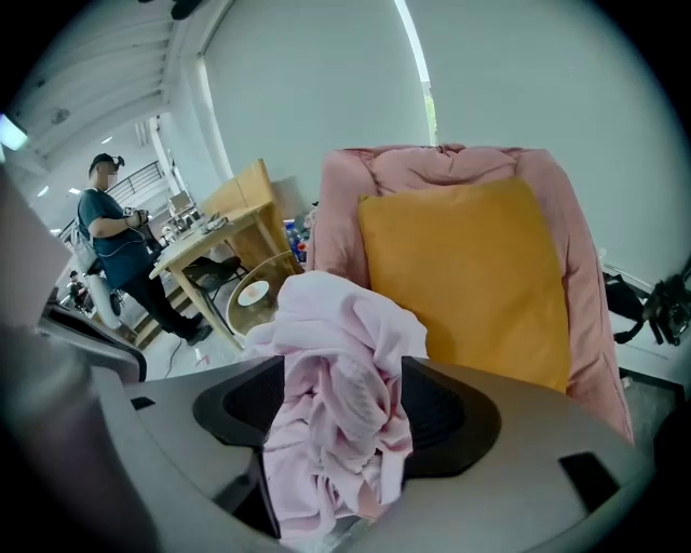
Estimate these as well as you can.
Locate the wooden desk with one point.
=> (233,221)
